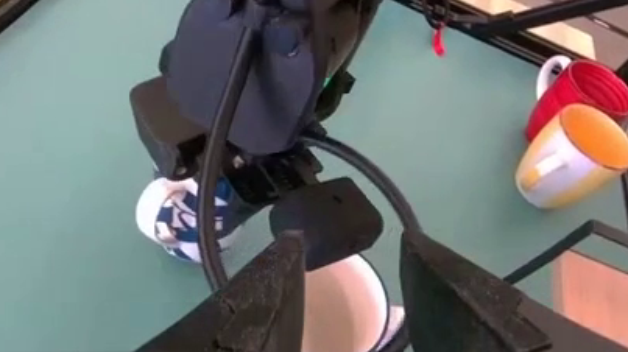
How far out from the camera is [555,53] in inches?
30.83

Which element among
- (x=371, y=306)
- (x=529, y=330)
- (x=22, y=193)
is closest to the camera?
(x=529, y=330)

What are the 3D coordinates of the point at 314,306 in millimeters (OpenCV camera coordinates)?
(0, 85, 331)

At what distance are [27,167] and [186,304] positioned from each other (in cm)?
18.3

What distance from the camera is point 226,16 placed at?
0.179 metres

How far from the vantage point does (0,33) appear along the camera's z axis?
0.497 m

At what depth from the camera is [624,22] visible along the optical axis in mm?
2918

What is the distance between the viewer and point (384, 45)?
67.3 centimetres

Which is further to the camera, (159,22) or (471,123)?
(471,123)

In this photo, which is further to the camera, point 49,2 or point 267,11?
point 49,2

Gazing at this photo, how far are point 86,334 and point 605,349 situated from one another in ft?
1.261

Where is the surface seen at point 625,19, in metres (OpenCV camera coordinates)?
(1.834, -0.922, 2.946)

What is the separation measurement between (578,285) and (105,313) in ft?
1.122

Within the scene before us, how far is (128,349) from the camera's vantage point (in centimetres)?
37.6

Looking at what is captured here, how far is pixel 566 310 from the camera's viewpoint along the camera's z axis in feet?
1.077

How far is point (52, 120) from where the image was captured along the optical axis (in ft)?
1.514

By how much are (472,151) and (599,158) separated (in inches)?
5.25

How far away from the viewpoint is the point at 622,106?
0.591m

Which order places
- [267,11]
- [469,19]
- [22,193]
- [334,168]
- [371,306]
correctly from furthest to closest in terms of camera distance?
[469,19], [334,168], [22,193], [371,306], [267,11]

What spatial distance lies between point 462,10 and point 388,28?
0.149 metres

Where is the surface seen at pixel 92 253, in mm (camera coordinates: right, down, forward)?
(-179, 62, 406)

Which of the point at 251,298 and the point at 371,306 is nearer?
the point at 251,298

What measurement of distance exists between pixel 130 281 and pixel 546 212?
0.458 m
